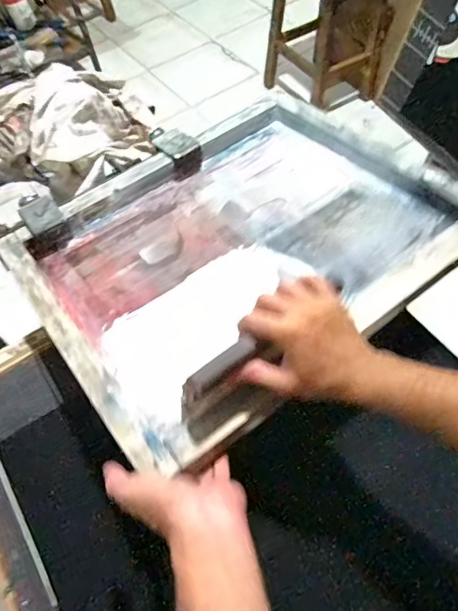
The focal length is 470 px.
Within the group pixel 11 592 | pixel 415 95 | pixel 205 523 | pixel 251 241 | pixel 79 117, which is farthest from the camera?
pixel 415 95

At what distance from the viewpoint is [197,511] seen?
354 mm

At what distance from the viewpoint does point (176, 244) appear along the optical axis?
0.70 metres

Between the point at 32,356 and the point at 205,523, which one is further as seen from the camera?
the point at 32,356

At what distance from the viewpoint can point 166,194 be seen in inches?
30.31

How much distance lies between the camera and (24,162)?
86.6 cm

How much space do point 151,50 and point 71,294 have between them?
2.23m

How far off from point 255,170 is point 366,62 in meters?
1.41

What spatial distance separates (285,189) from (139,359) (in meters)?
0.37

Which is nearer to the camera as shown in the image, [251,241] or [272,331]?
[272,331]

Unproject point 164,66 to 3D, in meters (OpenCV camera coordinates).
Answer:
(-0.321, -1.185, 2.326)

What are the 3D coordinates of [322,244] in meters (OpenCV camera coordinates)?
(0.132, -0.086, 0.660)

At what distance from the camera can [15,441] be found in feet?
2.00

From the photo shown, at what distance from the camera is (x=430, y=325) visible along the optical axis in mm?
1433

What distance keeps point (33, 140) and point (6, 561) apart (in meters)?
0.67

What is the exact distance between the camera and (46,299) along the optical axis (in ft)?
2.01

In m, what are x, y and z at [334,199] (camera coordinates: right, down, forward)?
(0.162, -0.162, 0.715)

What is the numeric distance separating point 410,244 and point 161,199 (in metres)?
0.39

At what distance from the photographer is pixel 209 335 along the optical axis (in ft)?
1.98

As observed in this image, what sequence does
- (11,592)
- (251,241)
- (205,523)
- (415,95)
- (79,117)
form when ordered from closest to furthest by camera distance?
1. (205,523)
2. (11,592)
3. (251,241)
4. (79,117)
5. (415,95)

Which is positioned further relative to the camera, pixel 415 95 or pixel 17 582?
pixel 415 95

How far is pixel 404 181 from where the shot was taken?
0.71 m

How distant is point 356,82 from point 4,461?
194.5cm
